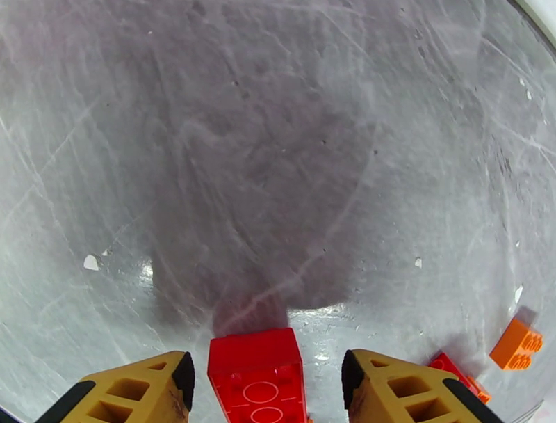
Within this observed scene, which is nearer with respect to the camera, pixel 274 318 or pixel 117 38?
pixel 117 38

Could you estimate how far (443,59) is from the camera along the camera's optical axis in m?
0.09

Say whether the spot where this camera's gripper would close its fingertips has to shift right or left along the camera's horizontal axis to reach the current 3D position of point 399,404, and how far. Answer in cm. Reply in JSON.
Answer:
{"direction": "right", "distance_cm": 2.9}

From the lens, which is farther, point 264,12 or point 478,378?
point 478,378

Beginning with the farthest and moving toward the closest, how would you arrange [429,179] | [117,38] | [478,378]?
[478,378], [429,179], [117,38]

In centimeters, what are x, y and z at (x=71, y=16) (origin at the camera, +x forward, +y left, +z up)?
(6.6, 7.6, 7.8)

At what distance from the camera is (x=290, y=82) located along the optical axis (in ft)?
0.28

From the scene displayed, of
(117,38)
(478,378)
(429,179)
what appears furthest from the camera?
(478,378)

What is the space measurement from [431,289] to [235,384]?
9.2cm

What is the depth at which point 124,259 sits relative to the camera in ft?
0.31

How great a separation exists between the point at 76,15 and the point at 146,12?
0.03 meters

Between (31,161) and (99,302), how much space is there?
0.209 feet

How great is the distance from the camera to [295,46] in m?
0.08

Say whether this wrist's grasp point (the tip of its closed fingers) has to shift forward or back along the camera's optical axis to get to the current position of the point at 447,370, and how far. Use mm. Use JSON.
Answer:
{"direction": "forward", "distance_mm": 23}

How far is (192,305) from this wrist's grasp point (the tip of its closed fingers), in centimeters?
3.7

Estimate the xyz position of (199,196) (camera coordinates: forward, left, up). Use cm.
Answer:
(9.2, 2.3, 0.8)

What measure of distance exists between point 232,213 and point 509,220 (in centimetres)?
13.7

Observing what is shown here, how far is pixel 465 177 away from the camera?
99mm

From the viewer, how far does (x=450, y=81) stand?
8.8 centimetres

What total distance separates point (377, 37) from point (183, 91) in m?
0.07

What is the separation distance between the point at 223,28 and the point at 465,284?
0.15m

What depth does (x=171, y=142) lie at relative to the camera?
86 millimetres

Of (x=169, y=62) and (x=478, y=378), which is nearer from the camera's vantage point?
(x=169, y=62)

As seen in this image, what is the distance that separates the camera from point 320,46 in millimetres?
82

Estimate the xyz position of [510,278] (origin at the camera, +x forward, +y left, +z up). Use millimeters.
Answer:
(120, -141, -34)

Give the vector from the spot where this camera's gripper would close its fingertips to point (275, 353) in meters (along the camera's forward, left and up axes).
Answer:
(0.001, 0.000, 0.003)

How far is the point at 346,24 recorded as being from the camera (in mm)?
80
